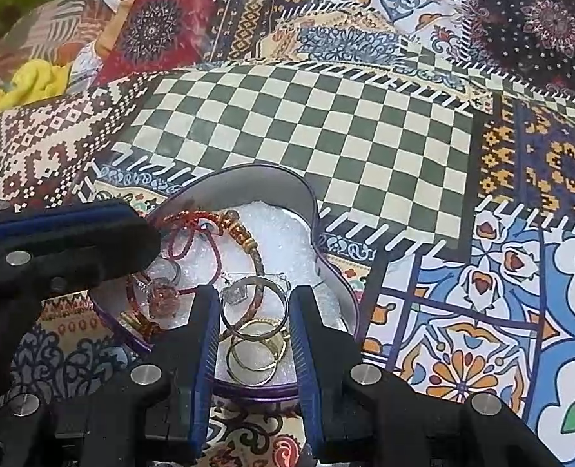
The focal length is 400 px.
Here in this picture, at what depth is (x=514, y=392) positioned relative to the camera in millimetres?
141

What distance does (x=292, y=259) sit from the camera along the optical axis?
0.542ft

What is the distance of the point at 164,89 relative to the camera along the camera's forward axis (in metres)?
0.244

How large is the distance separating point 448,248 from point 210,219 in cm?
11.5

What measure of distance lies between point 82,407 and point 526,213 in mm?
219

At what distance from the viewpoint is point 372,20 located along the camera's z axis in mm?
389

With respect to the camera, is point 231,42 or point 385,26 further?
point 231,42

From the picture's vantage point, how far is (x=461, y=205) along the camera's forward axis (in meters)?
0.199

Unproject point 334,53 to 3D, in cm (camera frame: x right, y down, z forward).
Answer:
(4.6, -16.4, 33.8)

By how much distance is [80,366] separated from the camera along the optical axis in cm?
14.9

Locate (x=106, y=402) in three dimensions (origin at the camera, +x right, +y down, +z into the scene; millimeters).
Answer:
(-35, 35, 69)

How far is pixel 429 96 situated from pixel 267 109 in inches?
4.09

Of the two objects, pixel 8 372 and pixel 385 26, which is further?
pixel 385 26

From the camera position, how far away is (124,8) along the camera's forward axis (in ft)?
1.821

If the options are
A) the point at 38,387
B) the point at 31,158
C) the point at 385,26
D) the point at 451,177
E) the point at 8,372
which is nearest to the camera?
the point at 8,372

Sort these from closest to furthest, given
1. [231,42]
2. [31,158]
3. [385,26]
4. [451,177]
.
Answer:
[451,177]
[31,158]
[385,26]
[231,42]

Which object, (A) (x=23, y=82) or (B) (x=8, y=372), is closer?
(B) (x=8, y=372)

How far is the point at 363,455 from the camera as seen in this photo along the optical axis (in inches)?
2.85

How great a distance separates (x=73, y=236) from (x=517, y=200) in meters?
0.215

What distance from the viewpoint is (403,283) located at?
0.176 meters

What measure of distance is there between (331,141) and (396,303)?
0.098m

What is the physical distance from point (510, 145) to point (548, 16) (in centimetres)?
38.1

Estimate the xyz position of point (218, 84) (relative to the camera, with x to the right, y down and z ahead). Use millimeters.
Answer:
(-43, -95, 239)
